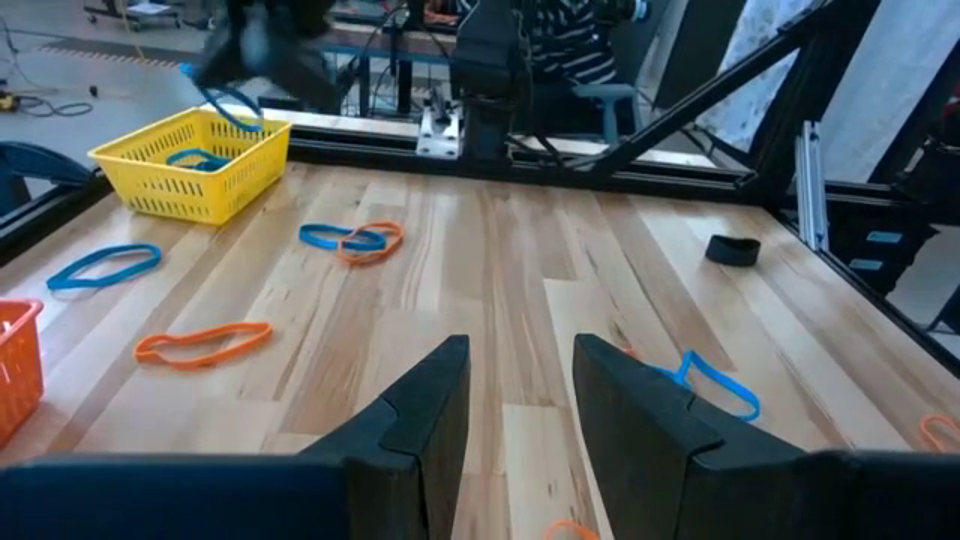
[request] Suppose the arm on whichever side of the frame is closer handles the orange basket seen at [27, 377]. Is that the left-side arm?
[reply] Yes.
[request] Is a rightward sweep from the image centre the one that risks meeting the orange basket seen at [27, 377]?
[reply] No.
